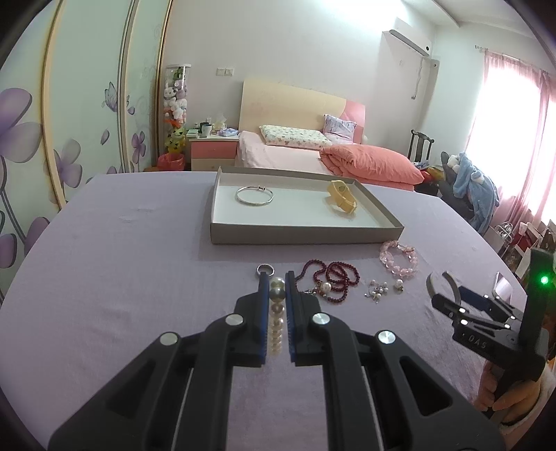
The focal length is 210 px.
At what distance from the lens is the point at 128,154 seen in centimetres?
119.6

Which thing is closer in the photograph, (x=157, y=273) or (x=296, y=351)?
(x=296, y=351)

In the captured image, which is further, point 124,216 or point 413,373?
point 124,216

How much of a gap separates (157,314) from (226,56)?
2.306m

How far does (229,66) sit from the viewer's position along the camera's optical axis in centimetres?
165.7

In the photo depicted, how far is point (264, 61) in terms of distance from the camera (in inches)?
67.06

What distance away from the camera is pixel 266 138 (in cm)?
181.5

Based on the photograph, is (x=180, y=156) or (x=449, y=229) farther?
(x=180, y=156)

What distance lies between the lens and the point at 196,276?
232 mm

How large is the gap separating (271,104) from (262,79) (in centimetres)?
30.1

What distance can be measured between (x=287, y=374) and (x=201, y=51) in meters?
2.412

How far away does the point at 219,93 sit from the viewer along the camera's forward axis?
180.8cm

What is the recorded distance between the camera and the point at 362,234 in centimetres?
31.9

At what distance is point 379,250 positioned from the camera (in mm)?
328

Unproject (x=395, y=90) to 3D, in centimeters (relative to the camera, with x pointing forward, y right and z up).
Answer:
(212.2, 160.7, 184.1)

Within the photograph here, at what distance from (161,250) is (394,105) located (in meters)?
3.156

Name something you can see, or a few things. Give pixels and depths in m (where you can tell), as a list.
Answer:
- pink bead bracelet (400, 258)
- grey tray (306, 236): 0.299 m
- dark red bead string (334, 281)
- yellow band (342, 196)
- ring (265, 269)
- white pearl bracelet (277, 314)

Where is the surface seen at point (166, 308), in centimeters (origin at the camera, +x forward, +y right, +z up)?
(19.0, -11.5, -8.5)
